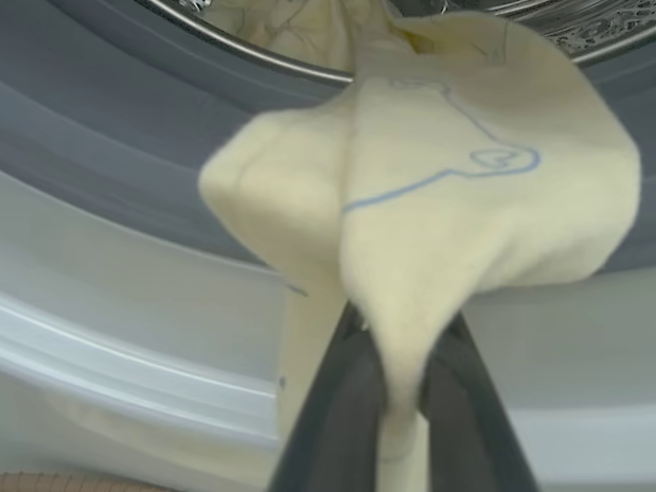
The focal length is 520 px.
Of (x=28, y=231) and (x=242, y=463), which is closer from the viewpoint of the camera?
(x=28, y=231)

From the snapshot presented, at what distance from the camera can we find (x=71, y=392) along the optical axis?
0.20 metres

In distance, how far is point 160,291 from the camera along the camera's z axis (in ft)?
0.59

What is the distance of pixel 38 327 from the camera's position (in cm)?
19.4

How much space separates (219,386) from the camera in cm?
20.4

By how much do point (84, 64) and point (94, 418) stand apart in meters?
0.14

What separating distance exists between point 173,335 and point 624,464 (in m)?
0.16

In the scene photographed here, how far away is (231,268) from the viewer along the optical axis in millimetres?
164

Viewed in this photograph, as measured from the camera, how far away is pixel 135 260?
17.0 cm

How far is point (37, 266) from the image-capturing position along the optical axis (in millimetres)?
180

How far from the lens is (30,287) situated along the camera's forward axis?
18.7 cm

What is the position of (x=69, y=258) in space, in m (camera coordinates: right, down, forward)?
(-0.079, 0.003, 0.174)

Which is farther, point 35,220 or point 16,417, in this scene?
point 16,417

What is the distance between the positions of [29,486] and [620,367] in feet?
0.84

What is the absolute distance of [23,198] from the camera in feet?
0.52

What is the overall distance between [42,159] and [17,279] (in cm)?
6.1

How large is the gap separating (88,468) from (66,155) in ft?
0.63

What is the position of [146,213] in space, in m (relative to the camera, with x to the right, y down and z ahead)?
(-0.049, -0.009, 0.151)

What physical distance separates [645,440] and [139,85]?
0.626 ft

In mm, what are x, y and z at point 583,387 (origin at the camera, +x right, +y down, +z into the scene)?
(85, 48, 168)
